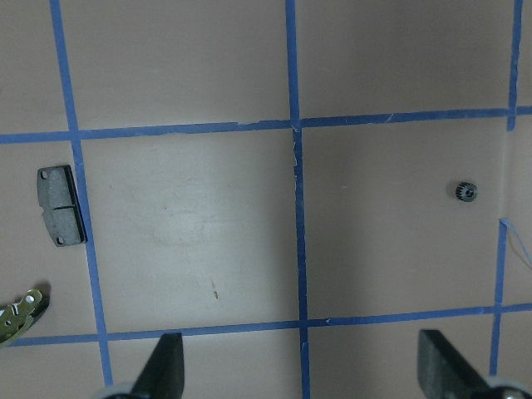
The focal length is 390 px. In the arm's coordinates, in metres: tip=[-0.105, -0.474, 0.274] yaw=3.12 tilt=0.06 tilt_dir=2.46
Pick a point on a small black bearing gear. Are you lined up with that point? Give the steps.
Small black bearing gear: pixel (466, 191)
Going straight down, the gripper lands at: (269, 214)
Offset right in the picture ≈ 0.228 m
Offset up in the picture ≈ 0.021 m
Picture right, in the arm's axes = (cos(yaw), sin(yaw)) = (cos(3.12), sin(3.12)) = (-1.000, 0.022)
Picture up, in the arm's axes = (-sin(yaw), cos(yaw)) = (-0.022, -1.000)
Move = offset right × picture right + offset up × picture up = 0.228 × (-1.000, 0.022) + 0.021 × (-0.022, -1.000) = (-0.228, -0.016) m
Target = tip + move = (-0.105, -0.474) + (-0.228, -0.016) = (-0.333, -0.490) m
Length of the move = √((-0.228)² + (-0.016)²) = 0.229 m
Lined up (within 0.02 m)? 0.229 ≥ 0.02, so no
